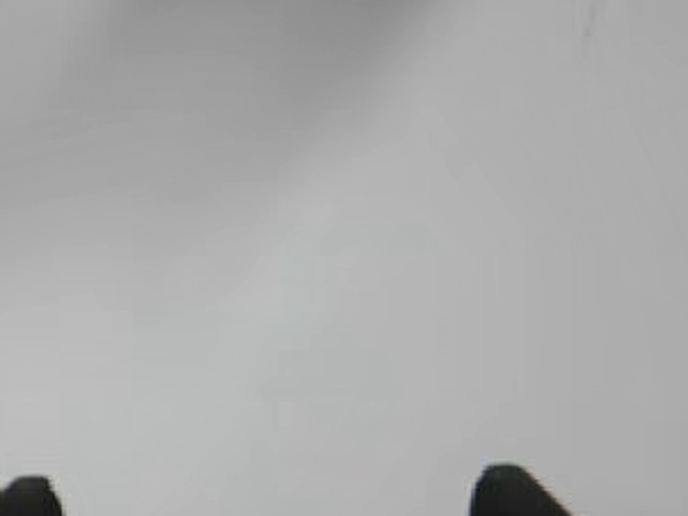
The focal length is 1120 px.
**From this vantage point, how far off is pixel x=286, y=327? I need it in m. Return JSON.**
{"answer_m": 0.330}

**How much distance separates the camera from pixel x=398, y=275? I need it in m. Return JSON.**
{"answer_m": 0.339}

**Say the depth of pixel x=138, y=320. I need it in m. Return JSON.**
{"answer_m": 0.326}

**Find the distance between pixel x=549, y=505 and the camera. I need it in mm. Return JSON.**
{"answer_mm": 108}

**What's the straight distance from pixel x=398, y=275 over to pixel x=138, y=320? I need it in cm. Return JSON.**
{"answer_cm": 7.9}

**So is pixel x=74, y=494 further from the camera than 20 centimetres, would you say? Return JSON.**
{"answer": true}

